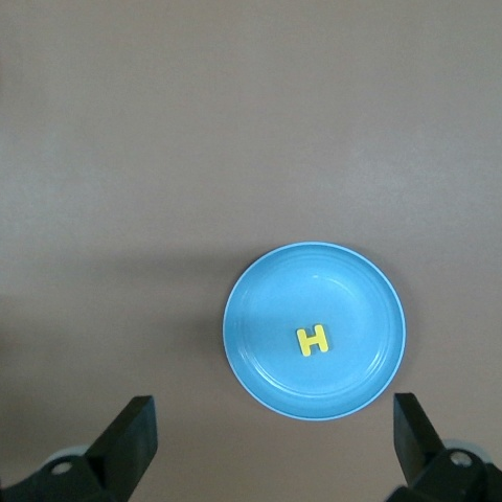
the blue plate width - 7.7 inches
